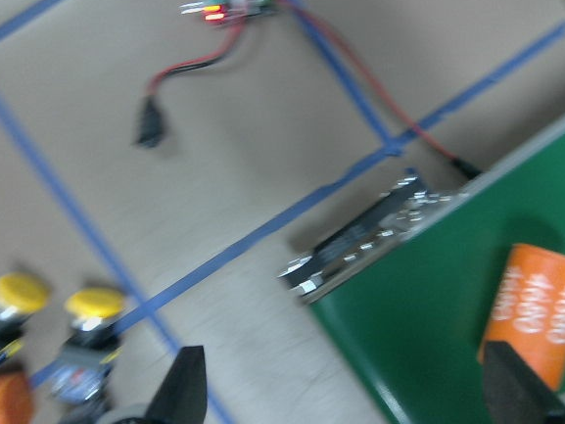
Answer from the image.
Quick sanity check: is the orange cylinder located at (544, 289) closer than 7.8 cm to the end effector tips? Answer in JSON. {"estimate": false}
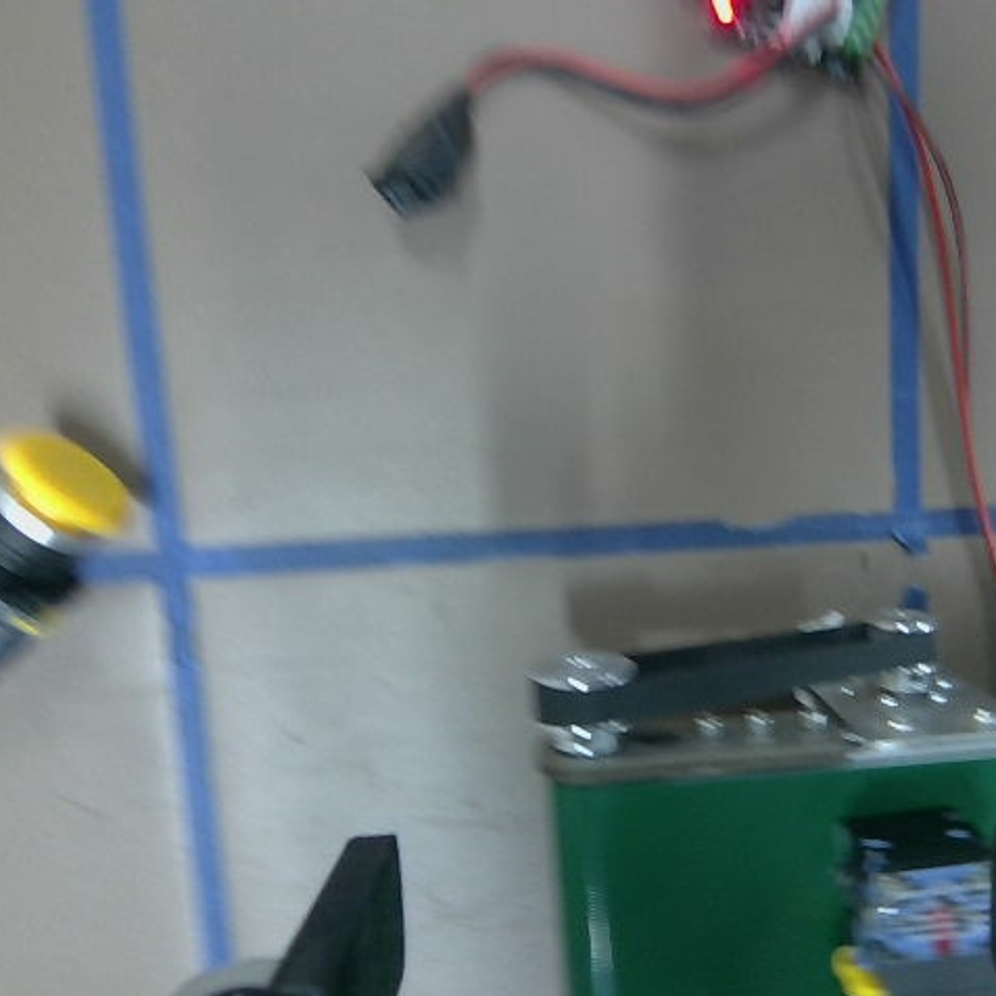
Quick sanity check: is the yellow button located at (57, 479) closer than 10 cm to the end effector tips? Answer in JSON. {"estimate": false}
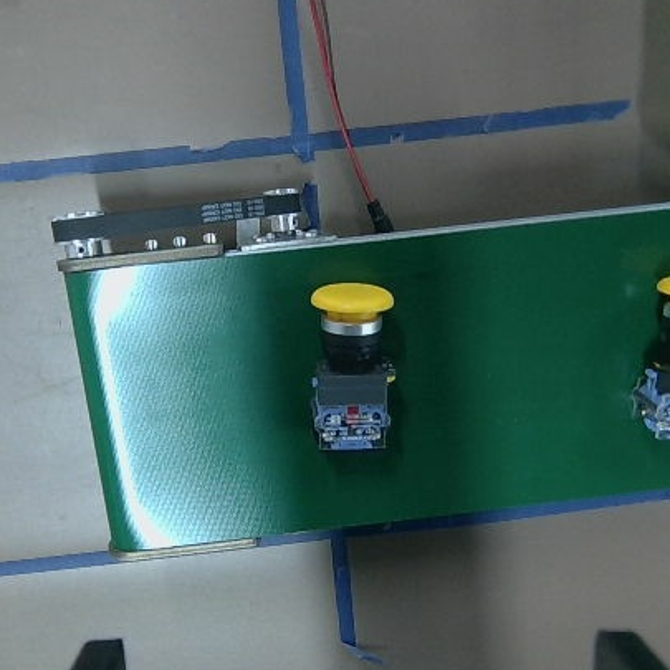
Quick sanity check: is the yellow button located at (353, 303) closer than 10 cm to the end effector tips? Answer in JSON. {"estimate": false}
